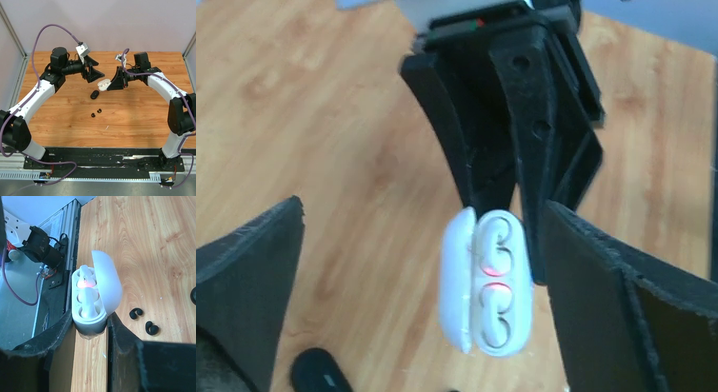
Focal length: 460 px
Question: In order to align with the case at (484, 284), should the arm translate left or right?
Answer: right

